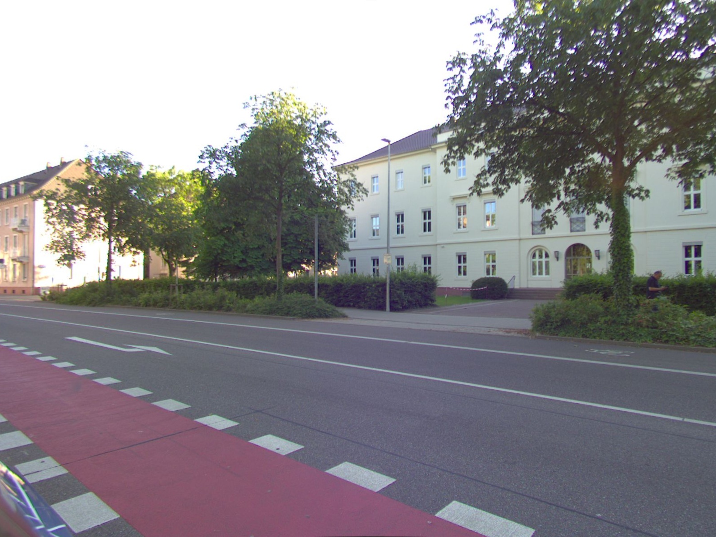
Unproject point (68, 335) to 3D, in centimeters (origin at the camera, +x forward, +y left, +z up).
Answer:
(1236, 781, -177)

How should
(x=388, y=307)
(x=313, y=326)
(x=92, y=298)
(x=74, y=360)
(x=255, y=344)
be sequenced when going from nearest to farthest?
(x=74, y=360)
(x=255, y=344)
(x=313, y=326)
(x=388, y=307)
(x=92, y=298)

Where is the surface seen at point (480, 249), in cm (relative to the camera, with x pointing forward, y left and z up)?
(3604, -998, 149)

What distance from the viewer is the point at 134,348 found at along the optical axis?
9.97 meters

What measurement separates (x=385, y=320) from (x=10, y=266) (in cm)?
5759

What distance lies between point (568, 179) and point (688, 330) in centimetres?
477

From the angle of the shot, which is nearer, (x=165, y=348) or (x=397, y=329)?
(x=165, y=348)

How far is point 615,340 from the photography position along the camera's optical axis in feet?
35.6

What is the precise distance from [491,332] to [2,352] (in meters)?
12.0

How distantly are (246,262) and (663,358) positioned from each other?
28452mm

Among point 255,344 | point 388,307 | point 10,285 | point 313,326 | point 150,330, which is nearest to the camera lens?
point 255,344

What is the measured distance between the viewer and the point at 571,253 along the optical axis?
110ft

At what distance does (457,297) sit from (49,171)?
6040 centimetres

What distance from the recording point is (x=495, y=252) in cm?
3527

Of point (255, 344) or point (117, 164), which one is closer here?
point (255, 344)

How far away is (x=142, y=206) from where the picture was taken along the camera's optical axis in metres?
30.9

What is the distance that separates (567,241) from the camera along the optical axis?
31.5 metres

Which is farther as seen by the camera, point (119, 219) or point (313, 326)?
point (119, 219)

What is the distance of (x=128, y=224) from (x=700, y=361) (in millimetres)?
30096

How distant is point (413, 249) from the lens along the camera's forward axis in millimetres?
41029

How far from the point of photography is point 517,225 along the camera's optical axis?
3394cm

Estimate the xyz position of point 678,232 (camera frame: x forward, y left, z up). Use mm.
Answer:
(26882, -19842, 2203)

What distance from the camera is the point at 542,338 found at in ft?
38.5
